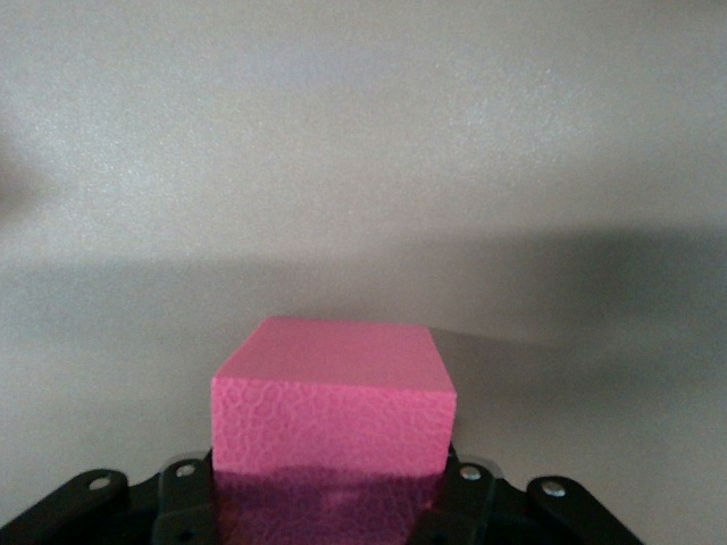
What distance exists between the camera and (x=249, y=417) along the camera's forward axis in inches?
4.29

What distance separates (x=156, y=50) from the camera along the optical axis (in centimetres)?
14.9

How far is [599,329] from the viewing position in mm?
160

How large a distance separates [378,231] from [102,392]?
4.81 inches

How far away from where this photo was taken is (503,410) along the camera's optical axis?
16.5cm

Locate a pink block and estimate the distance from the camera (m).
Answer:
(331,399), 0.108 m

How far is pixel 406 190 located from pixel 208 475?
0.348ft

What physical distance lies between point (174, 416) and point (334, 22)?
0.505ft

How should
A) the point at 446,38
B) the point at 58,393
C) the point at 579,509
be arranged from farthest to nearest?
the point at 58,393 > the point at 446,38 > the point at 579,509

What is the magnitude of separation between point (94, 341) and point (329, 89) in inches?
5.00

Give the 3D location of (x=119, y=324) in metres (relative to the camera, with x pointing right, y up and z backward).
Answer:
(-0.092, -0.017, -0.163)

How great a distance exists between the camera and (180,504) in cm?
9.5

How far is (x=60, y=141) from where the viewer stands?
0.154m

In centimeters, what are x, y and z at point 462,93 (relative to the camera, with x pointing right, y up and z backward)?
(3.2, 6.2, -14.8)

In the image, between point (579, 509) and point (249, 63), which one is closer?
point (579, 509)

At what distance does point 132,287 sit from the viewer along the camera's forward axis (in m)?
0.161

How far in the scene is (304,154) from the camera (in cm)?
15.3
